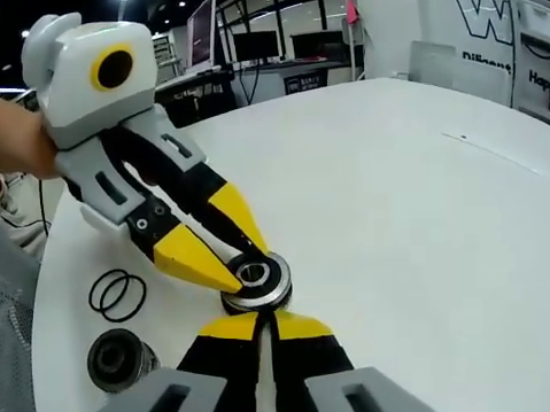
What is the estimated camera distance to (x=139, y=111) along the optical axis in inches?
5.31

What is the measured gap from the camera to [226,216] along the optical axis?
0.435 ft

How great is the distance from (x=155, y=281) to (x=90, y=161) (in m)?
0.098

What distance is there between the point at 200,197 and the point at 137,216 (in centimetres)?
3.8

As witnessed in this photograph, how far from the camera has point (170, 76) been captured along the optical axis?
356.6 centimetres

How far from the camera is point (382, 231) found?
17.1cm

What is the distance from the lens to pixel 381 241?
0.535 ft

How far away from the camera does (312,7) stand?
2698 millimetres

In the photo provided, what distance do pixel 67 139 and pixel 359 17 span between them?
2.707 m

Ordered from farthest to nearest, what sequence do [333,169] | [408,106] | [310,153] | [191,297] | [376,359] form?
[408,106] → [310,153] → [333,169] → [191,297] → [376,359]

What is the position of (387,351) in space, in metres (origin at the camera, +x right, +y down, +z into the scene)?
(0.059, 0.075, 0.099)

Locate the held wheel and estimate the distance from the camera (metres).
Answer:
(261, 276), 0.135 metres

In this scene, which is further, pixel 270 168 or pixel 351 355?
pixel 270 168

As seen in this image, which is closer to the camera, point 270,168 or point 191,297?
point 191,297

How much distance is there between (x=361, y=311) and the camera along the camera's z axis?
0.401 feet

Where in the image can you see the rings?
[117,296]

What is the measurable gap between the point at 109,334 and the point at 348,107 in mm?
531

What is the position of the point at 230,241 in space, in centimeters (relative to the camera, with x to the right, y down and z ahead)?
(-2.6, 2.1, 14.2)

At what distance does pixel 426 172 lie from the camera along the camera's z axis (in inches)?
8.97
